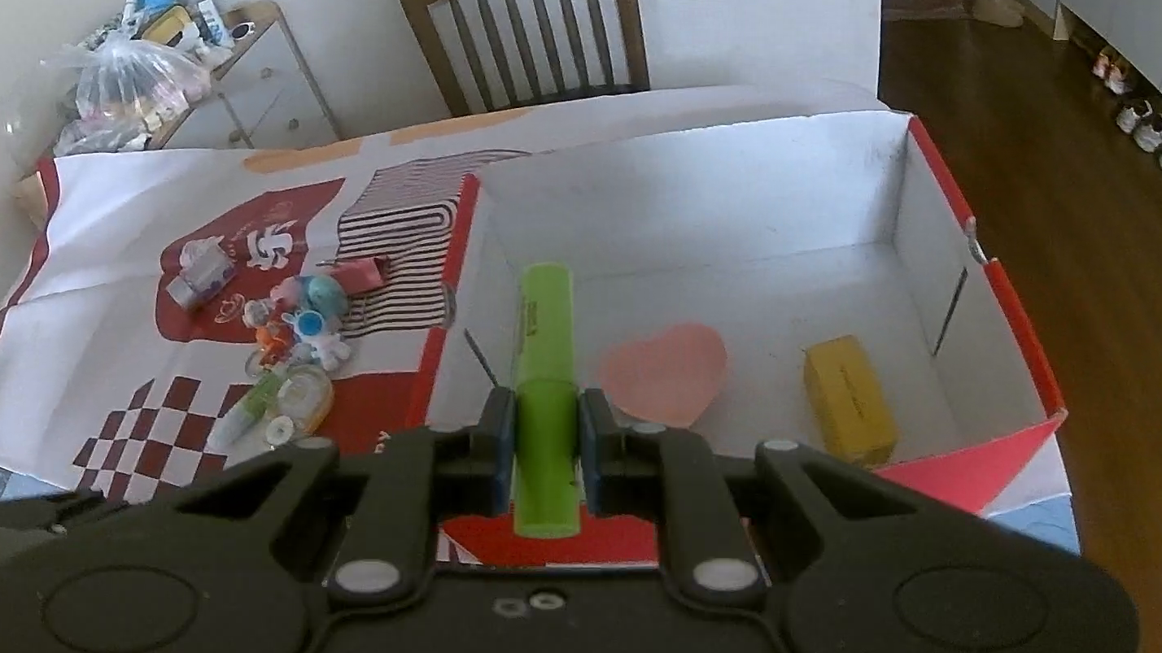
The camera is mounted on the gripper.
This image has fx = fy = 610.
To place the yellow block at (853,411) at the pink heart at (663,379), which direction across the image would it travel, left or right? left
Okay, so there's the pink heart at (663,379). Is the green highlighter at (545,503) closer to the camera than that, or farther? closer
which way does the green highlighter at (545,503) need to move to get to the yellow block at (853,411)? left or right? right
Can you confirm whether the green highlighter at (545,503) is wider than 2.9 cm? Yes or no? no
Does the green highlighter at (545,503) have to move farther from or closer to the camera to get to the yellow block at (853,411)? farther
